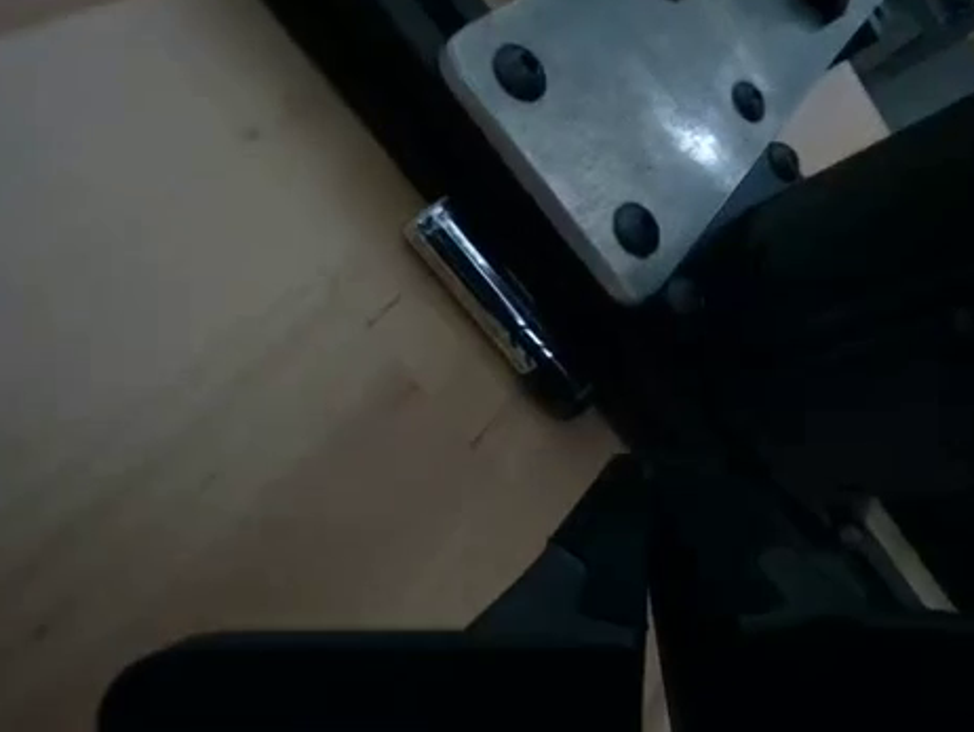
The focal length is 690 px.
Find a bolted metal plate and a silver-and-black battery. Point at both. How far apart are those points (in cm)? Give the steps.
Bolted metal plate: pixel (631, 133), depth ≈ 11.6 cm
Silver-and-black battery: pixel (494, 302), depth ≈ 11.2 cm
Gap in the image plane ≈ 3.6 cm
Depth gap = 11.6 - 11.2 = 0.4 cm
Total distance = √(gap in the image plane² + depth gap²) = √(3.6² + 0.4²) = 3.6 cm
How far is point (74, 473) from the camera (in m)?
0.077
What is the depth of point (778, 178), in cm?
11.3
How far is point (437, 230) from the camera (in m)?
0.108
